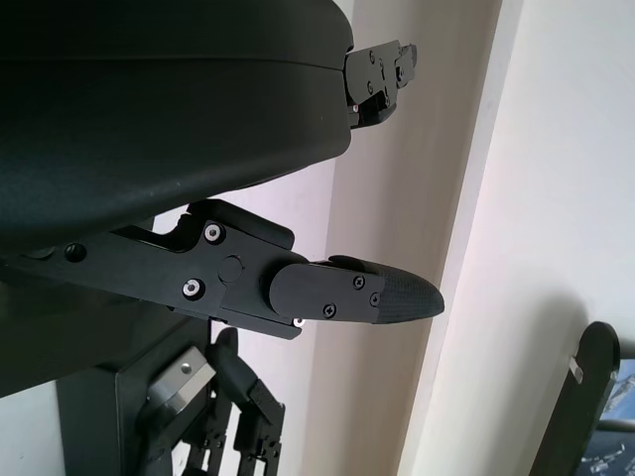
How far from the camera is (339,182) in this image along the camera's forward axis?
0.668 meters

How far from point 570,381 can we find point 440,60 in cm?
62.4

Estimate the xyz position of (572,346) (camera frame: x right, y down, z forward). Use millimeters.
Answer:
(471, 206, 708)

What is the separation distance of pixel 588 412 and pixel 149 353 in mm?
797

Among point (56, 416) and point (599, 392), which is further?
point (599, 392)

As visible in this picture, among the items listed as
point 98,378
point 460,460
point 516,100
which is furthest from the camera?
point 460,460

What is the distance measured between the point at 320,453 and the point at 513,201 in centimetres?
66.5

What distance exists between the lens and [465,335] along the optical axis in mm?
708

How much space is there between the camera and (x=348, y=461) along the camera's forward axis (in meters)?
0.858

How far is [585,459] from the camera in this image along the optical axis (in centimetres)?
74.4

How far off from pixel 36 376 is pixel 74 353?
15 mm

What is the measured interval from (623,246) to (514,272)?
176 millimetres

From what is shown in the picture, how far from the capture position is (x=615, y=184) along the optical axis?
601mm

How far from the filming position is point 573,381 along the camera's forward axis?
71.3 centimetres

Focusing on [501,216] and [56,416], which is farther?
[501,216]

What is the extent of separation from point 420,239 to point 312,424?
1.525 feet

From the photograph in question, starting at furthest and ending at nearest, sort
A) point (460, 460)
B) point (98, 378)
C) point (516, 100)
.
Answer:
point (460, 460), point (516, 100), point (98, 378)

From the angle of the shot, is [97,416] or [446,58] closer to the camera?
[97,416]

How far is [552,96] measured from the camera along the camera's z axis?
563 millimetres

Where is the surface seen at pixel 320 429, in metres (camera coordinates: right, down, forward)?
(0.009, 0.421, 0.835)

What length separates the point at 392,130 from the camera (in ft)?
2.068

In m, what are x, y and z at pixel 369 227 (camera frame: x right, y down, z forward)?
(0.094, -0.013, 0.691)

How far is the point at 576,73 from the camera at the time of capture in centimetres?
55.2
